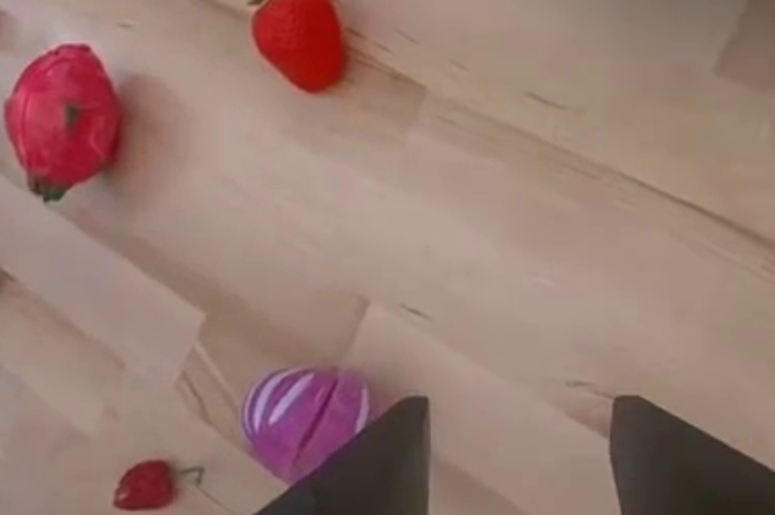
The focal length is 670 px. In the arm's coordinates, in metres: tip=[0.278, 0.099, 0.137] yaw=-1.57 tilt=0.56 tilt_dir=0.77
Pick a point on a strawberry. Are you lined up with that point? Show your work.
Strawberry: pixel (301, 36)
Where the gripper would land: (657, 365)
Offset right in the image ≈ -0.139 m
Offset up in the image ≈ 0.135 m
Image right, in the arm's axes = (cos(yaw), sin(yaw)) = (cos(-1.57), sin(-1.57)) = (0.001, -1.000)
Image up, in the arm's axes = (-sin(yaw), cos(yaw)) = (1.000, 0.001)
Move = offset right * image right + offset up * image up = -0.139 * (0.001, -1.000) + 0.135 * (1.000, 0.001) = (0.135, 0.139) m
Target = tip + move = (0.278, 0.099) + (0.135, 0.139) = (0.413, 0.238) m
Length of the move = sqrt(0.135^2 + 0.139^2) = 0.194 m
Lined up (within 0.02 m)? 0.194 >= 0.02, so no
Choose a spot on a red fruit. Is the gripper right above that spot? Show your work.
Red fruit: pixel (58, 114)
Where the gripper would land: (657, 365)
Offset right in the image ≈ -0.264 m
Offset up in the image ≈ 0.112 m
Image right, in the arm's axes = (cos(yaw), sin(yaw)) = (cos(-1.57), sin(-1.57)) = (0.001, -1.000)
Image up, in the arm's axes = (-sin(yaw), cos(yaw)) = (1.000, 0.001)
Move = offset right * image right + offset up * image up = -0.264 * (0.001, -1.000) + 0.112 * (1.000, 0.001) = (0.112, 0.264) m
Target = tip + move = (0.278, 0.099) + (0.112, 0.264) = (0.390, 0.363) m
Length of the move = sqrt(0.112^2 + 0.264^2) = 0.287 m
Lined up (within 0.02 m)? 0.287 >= 0.02, so no
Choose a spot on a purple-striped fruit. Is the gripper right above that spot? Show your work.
Purple-striped fruit: pixel (304, 419)
Where the gripper would land: (657, 365)
Offset right in the image ≈ -0.121 m
Offset up in the image ≈ -0.021 m
Image right, in the arm's axes = (cos(yaw), sin(yaw)) = (cos(-1.57), sin(-1.57)) = (0.001, -1.000)
Image up, in the arm's axes = (-sin(yaw), cos(yaw)) = (1.000, 0.001)
Move = offset right * image right + offset up * image up = -0.121 * (0.001, -1.000) + (-0.021) * (1.000, 0.001) = (-0.021, 0.121) m
Target = tip + move = (0.278, 0.099) + (-0.021, 0.121) = (0.257, 0.220) m
Length of the move = sqrt((-0.021)^2 + 0.121^2) = 0.123 m
Lined up (within 0.02 m)? 0.123 >= 0.02, so no
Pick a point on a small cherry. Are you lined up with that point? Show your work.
Small cherry: pixel (149, 483)
Where the gripper would land: (657, 365)
Offset right in the image ≈ -0.227 m
Offset up in the image ≈ -0.061 m
Image right, in the arm's axes = (cos(yaw), sin(yaw)) = (cos(-1.57), sin(-1.57)) = (0.001, -1.000)
Image up, in the arm's axes = (-sin(yaw), cos(yaw)) = (1.000, 0.001)
Move = offset right * image right + offset up * image up = -0.227 * (0.001, -1.000) + (-0.061) * (1.000, 0.001) = (-0.061, 0.227) m
Target = tip + move = (0.278, 0.099) + (-0.061, 0.227) = (0.217, 0.326) m
Length of the move = sqrt((-0.061)^2 + 0.227^2) = 0.235 m
Lined up (within 0.02 m)? 0.235 >= 0.02, so no
